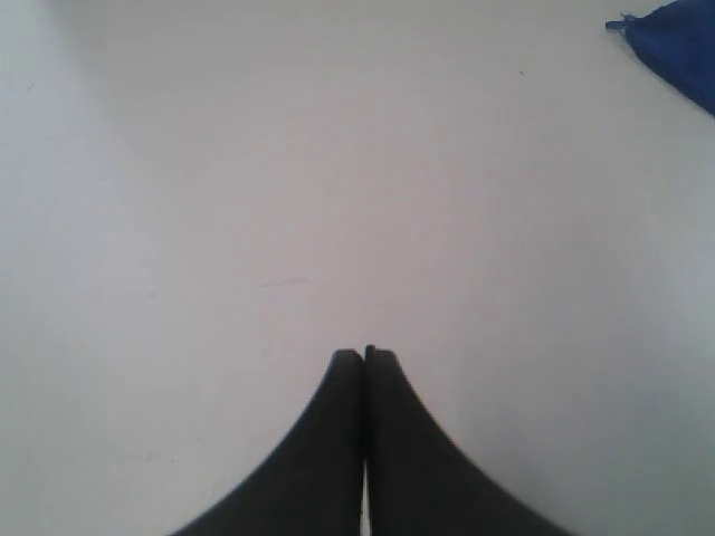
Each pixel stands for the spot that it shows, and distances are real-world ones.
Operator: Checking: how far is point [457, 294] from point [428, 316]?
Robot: Approximately 1.9 centimeters.
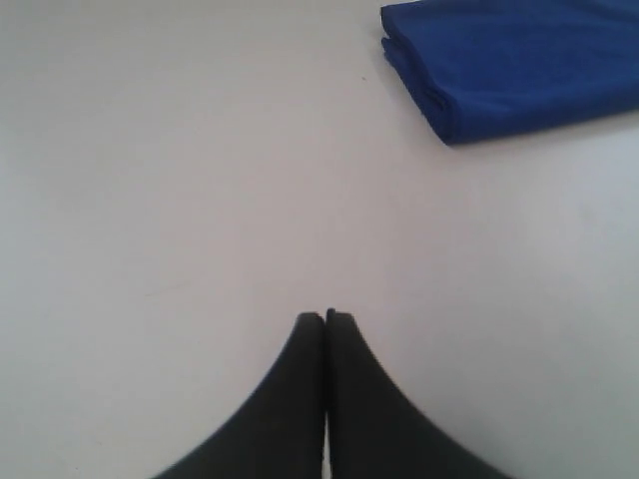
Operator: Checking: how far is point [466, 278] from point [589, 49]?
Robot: Approximately 24.3 centimeters.
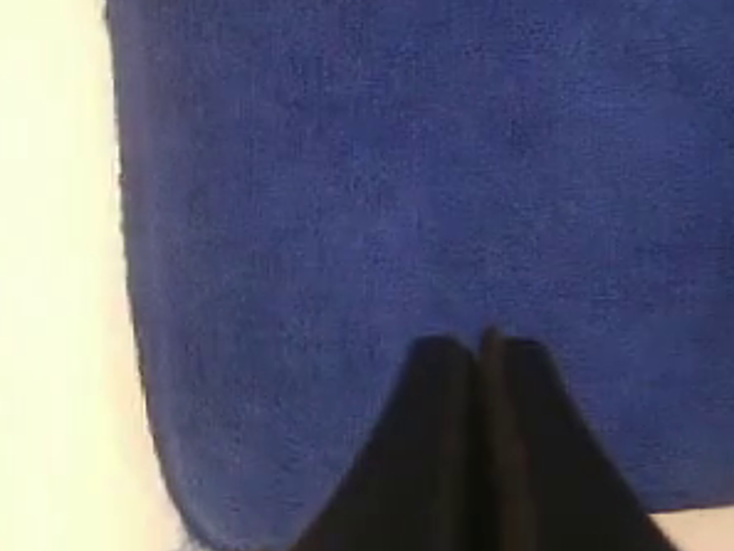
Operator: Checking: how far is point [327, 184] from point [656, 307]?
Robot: Approximately 7.5 centimeters.
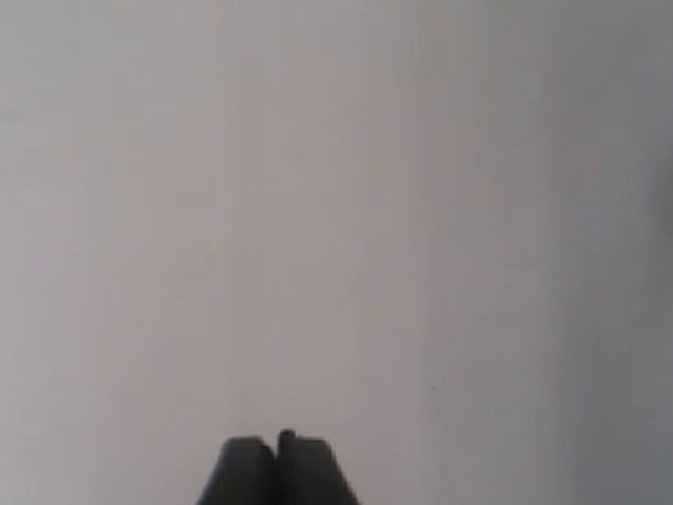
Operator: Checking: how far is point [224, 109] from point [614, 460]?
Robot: Approximately 18.2 centimeters.
